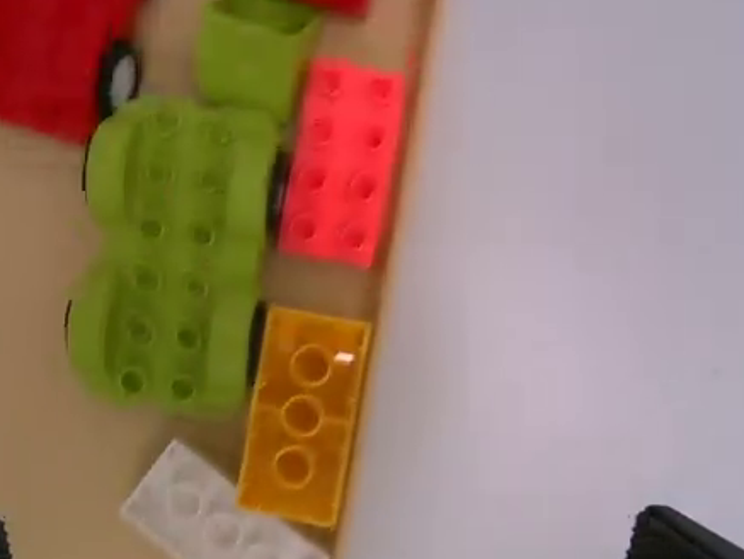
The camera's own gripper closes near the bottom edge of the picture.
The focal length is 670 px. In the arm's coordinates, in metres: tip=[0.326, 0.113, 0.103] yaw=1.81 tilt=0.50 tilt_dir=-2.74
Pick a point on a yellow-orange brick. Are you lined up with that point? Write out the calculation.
Yellow-orange brick: pixel (303, 411)
Where the gripper would land: (351, 434)
Error right in the picture ≈ -0.014 m
Error up in the picture ≈ 0.007 m
Picture right, in the arm's axes = (cos(yaw), sin(yaw)) = (cos(1.81), sin(1.81)) = (-0.237, 0.972)
Picture up, in the arm's axes = (-sin(yaw), cos(yaw)) = (-0.972, -0.237)
Move = error right × picture right + error up × picture up = -0.014 × (-0.237, 0.972) + 0.007 × (-0.972, -0.237) = (-0.003, -0.015) m
New position = tip + move = (0.326, 0.113) + (-0.003, -0.015) = (0.323, 0.098) m
Length of the move = √((-0.003)² + (-0.015)²) = 0.015 m
Lined up (within 0.02 m)? 0.015 < 0.02, so yes
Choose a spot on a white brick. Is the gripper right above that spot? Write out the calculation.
White brick: pixel (222, 530)
Where the gripper would land: (351, 434)
Error right in the picture ≈ -0.042 m
Error up in the picture ≈ -0.034 m
Picture right, in the arm's axes = (cos(yaw), sin(yaw)) = (cos(1.81), sin(1.81)) = (-0.237, 0.972)
Picture up, in the arm's axes = (-sin(yaw), cos(yaw)) = (-0.972, -0.237)
Move = error right × picture right + error up × picture up = -0.042 × (-0.237, 0.972) + (-0.034) × (-0.972, -0.237) = (0.043, -0.033) m
New position = tip + move = (0.326, 0.113) + (0.043, -0.033) = (0.369, 0.080) m
Length of the move = √(0.043² + (-0.033)²) = 0.054 m
Lined up (within 0.02 m)? 0.054 ≥ 0.02, so no
